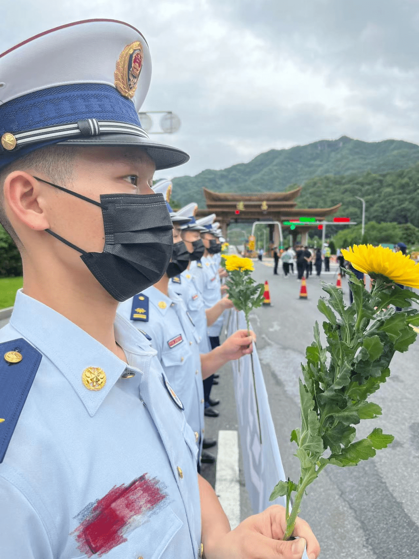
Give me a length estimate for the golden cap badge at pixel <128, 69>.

6.9 cm

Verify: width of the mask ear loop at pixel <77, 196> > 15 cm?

no

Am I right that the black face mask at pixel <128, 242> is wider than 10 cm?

yes

